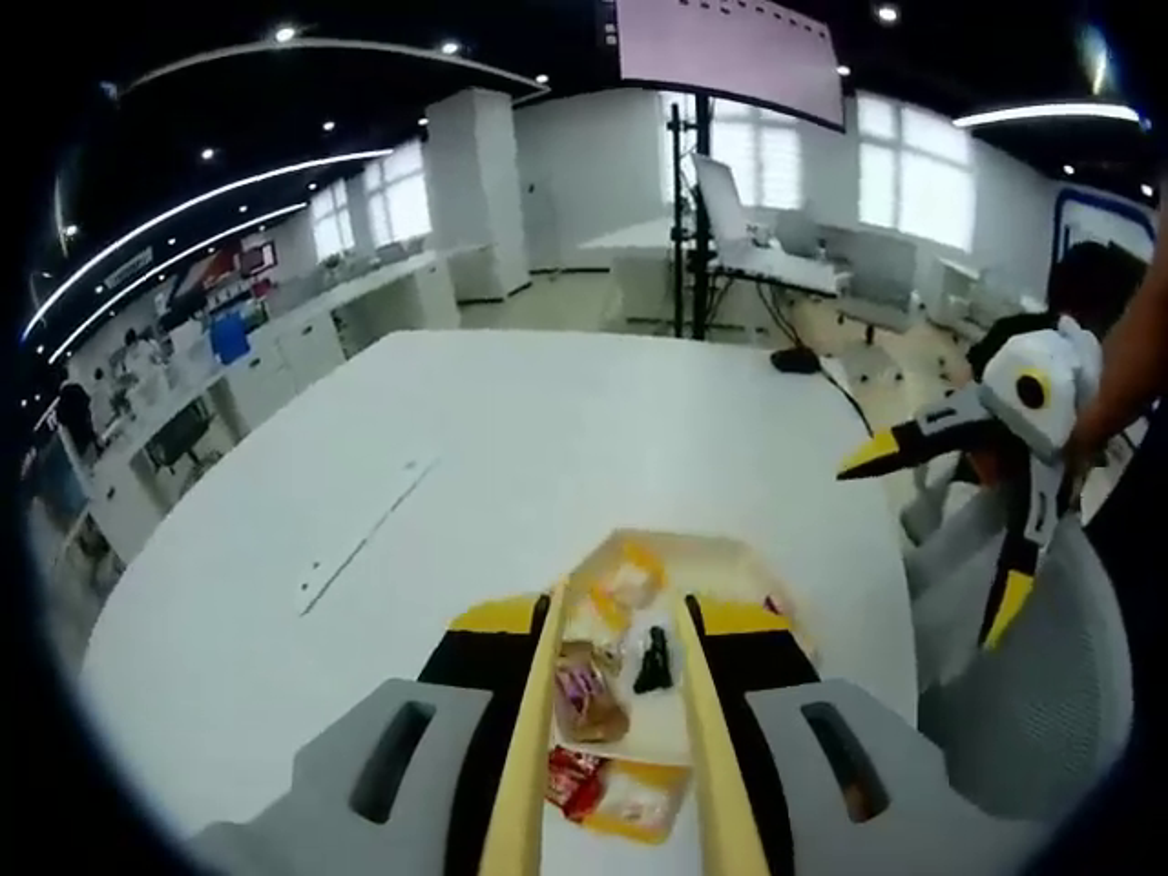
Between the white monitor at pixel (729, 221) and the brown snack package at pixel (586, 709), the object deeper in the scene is the white monitor.
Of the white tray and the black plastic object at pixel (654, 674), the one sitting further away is the white tray.
